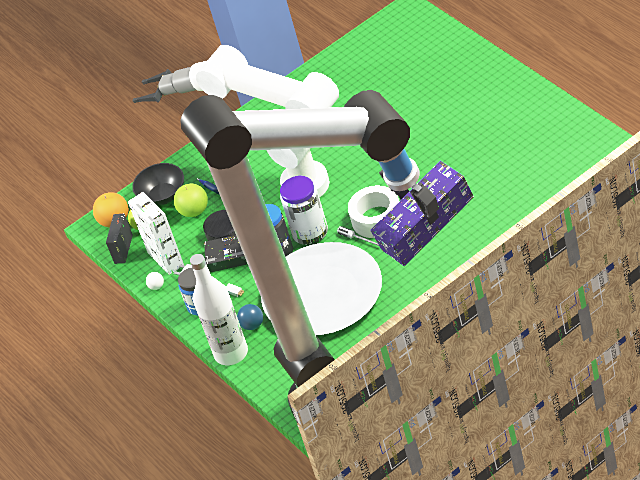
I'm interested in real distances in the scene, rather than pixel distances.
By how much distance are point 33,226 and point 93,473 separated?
985 millimetres

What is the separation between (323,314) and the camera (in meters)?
4.73

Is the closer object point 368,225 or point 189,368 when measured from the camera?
point 368,225

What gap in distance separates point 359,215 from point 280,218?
183 millimetres

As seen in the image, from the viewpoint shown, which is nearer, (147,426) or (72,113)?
(147,426)

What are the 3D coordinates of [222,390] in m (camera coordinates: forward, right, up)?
(5.889, -0.263, -0.406)

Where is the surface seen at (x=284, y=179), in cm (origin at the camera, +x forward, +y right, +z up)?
(499.2, -8.1, 13.8)

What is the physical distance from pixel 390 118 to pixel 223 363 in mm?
849

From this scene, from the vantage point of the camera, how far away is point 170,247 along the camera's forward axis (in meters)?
4.87

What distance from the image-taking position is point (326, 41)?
6.77m

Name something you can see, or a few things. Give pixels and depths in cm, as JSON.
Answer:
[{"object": "box", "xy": [411, 221], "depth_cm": 432.7}, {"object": "ball", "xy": [154, 281], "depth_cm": 485.9}]

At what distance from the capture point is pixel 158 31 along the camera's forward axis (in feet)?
22.85

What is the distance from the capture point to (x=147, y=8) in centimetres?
705.5

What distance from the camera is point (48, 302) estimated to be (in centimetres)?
624.7

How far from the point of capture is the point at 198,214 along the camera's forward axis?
16.399 ft

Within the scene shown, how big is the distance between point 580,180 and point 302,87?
0.64 metres

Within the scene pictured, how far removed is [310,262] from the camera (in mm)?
4835

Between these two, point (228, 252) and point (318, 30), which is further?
point (318, 30)
